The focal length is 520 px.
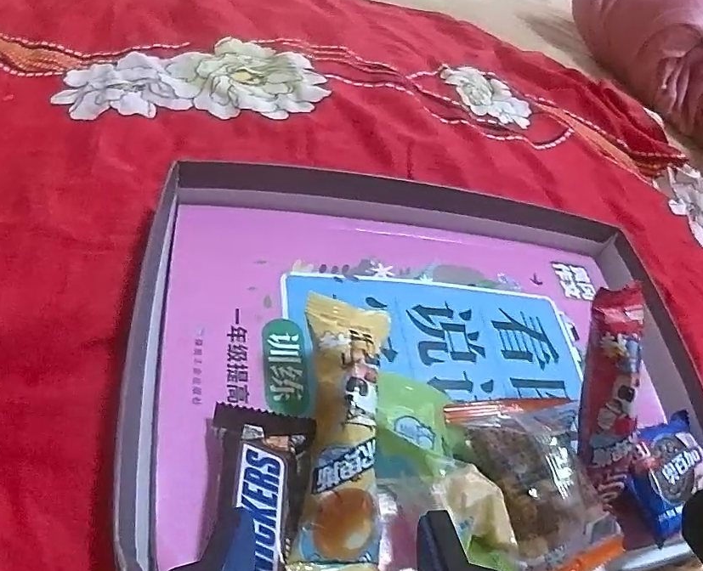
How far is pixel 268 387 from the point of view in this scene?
22.1 centimetres

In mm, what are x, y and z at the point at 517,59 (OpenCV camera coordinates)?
(186, -266, 544)

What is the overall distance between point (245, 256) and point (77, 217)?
0.094 metres

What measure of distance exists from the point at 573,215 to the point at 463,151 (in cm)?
10.0

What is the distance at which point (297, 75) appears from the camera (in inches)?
15.75

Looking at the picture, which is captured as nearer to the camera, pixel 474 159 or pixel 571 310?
pixel 571 310

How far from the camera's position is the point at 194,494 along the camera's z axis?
179mm

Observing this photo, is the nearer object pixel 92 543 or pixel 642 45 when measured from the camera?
pixel 92 543

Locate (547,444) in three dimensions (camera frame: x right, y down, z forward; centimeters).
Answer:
(8.0, 6.2, 19.6)

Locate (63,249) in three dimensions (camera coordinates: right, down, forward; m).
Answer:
(-0.143, -0.024, 0.235)

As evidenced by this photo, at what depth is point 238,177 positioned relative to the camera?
0.281 m

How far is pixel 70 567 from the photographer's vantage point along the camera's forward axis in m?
0.148

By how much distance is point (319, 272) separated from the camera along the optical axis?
27.5 cm

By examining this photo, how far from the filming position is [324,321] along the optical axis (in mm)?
209

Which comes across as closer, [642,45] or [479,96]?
[479,96]

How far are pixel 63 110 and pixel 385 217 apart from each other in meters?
0.236

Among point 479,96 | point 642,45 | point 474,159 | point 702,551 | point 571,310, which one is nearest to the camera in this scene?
point 702,551

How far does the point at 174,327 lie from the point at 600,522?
0.207 metres

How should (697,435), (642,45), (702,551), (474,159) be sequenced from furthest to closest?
1. (642,45)
2. (474,159)
3. (697,435)
4. (702,551)

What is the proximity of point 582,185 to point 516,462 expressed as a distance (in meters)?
0.310

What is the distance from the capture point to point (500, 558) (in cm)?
16.5

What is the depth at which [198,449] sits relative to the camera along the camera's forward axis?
0.192 meters

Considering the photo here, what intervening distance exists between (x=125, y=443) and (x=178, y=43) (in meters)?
0.366
